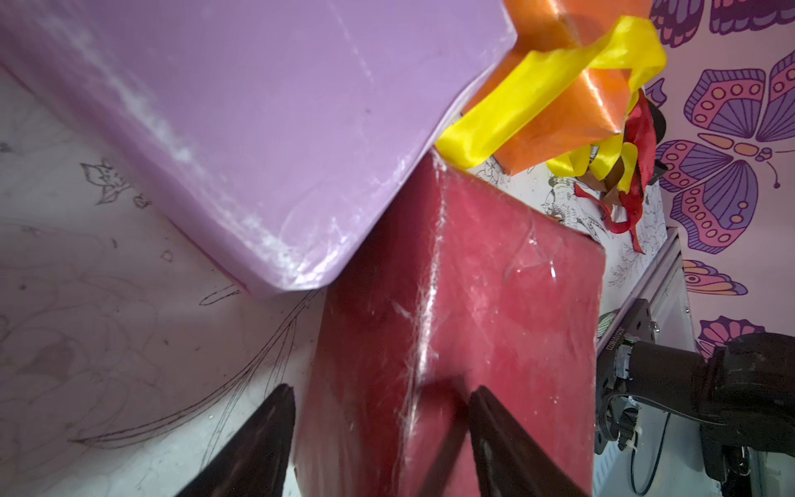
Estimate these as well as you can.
- Which direction, up or down in its own view, must the hand go to point right at the orange gift box located at (x=586, y=114)?
- up
- what move, relative to the hand itself, reaches the dark red gift box located at (x=462, y=301)
- right 0.026 m, then up 0.030 m, then forward 0.012 m
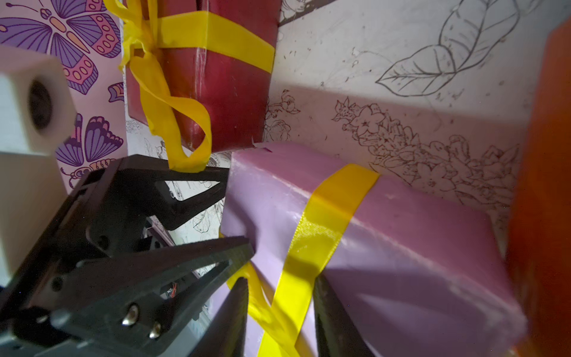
- Which direction, up or down in its own view, must the hand go to point right at the yellow ribbon located at (x=199, y=29)?
- up
- what move, relative to the hand itself, reaches the lilac paper-wrapped box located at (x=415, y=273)
- right 0.047 m, then up 0.028 m, then back 0.014 m
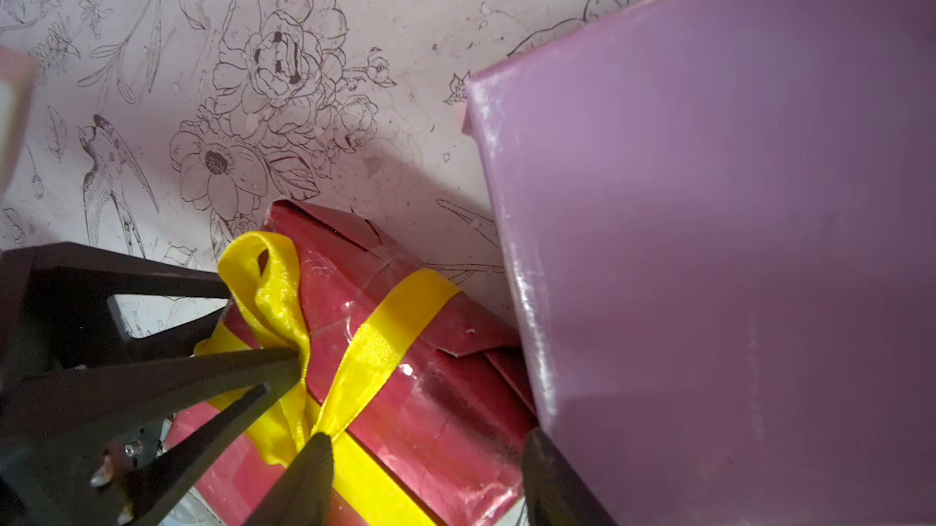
- Which direction, up or down in its own view, must the hand go to point right at the yellow ribbon?
- up
